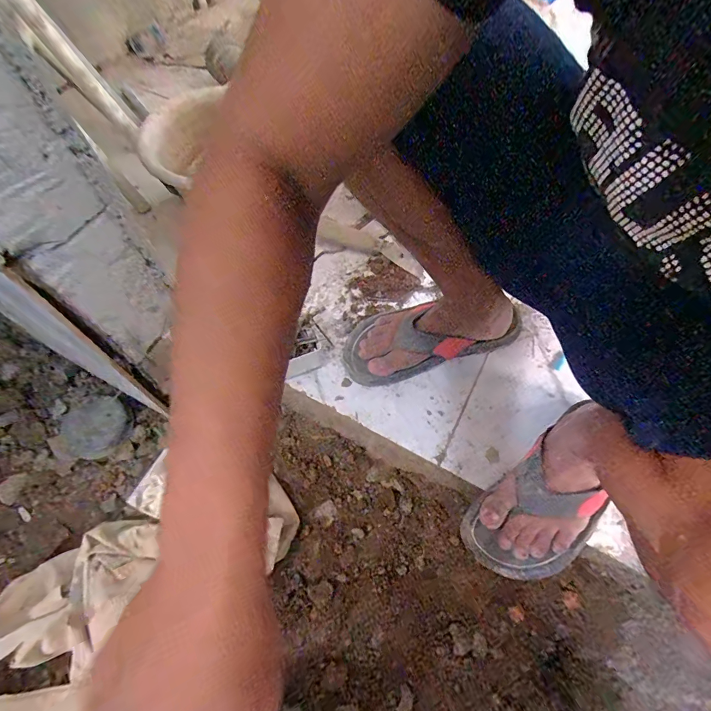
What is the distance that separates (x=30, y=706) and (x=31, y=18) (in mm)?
912

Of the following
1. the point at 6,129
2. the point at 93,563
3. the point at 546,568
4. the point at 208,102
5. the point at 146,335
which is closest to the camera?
the point at 6,129

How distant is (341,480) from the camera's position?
2.145ft

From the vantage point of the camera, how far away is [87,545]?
58.9 centimetres

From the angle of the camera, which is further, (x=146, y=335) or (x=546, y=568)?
(x=146, y=335)

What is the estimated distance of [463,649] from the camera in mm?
573

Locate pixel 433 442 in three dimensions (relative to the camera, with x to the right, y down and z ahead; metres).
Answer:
(0.111, 0.124, 0.545)

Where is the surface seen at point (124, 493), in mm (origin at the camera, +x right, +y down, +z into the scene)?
(-440, 264, 733)

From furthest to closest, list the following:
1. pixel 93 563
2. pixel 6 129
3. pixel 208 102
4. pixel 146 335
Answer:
pixel 208 102 → pixel 93 563 → pixel 146 335 → pixel 6 129

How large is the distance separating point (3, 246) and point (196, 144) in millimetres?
511

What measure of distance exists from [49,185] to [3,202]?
0.039 m

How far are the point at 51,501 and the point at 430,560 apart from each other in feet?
2.225

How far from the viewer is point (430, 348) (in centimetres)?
55.2

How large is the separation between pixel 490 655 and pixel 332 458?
14.47 inches

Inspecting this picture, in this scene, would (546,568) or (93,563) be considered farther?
(93,563)

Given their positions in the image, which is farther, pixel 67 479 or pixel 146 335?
pixel 67 479

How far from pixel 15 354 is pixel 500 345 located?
38.40 inches

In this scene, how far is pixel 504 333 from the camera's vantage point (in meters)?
0.596

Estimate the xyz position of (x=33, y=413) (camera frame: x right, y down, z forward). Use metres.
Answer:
(-0.650, 0.116, 0.775)

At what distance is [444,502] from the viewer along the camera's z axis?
2.039 feet

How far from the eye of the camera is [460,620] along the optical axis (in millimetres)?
591

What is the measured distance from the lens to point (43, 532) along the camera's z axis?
67.7cm

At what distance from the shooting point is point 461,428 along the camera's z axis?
555 mm
